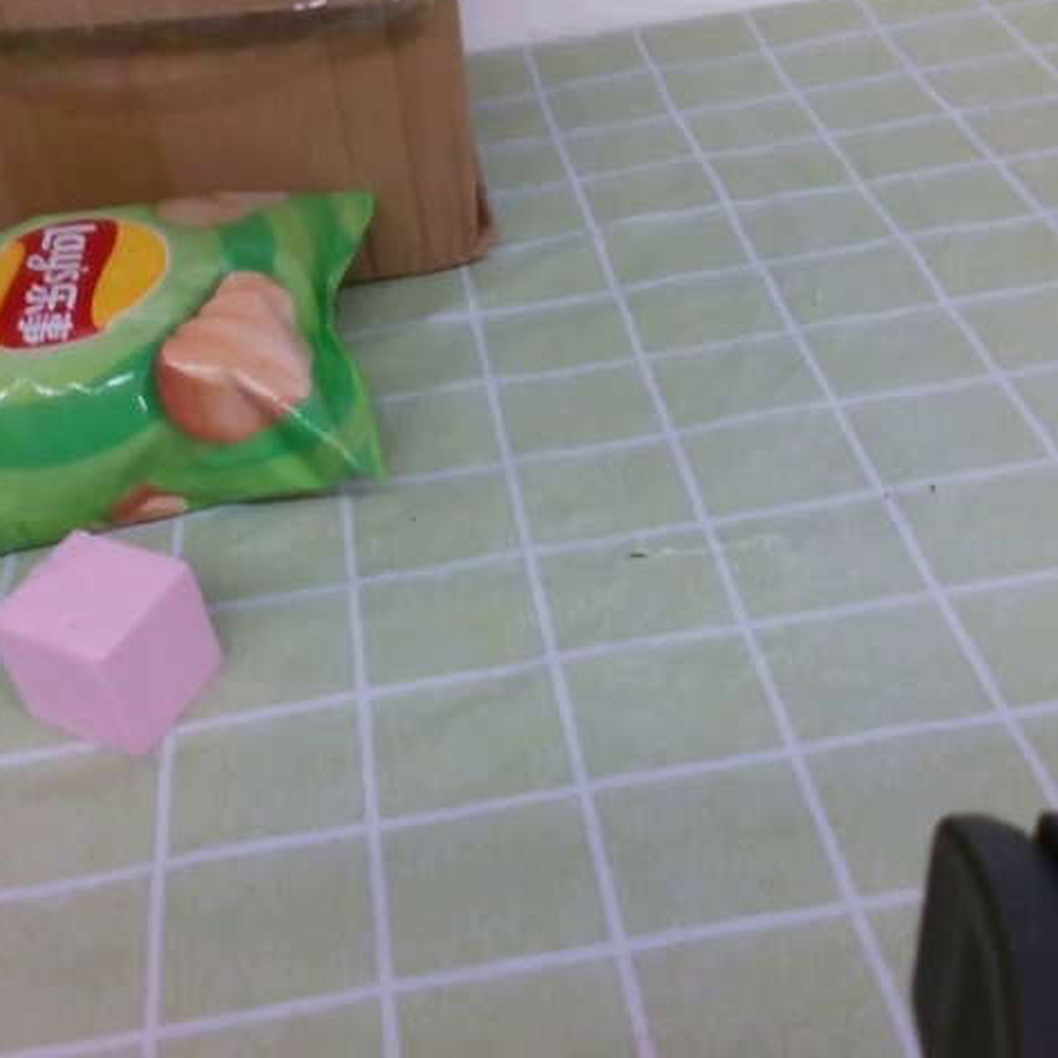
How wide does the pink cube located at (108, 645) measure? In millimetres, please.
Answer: 50 millimetres
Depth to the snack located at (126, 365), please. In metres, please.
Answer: 0.363 metres
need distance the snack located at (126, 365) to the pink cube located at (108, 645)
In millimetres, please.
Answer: 87 millimetres
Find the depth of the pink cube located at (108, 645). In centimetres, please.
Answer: 31.4 centimetres
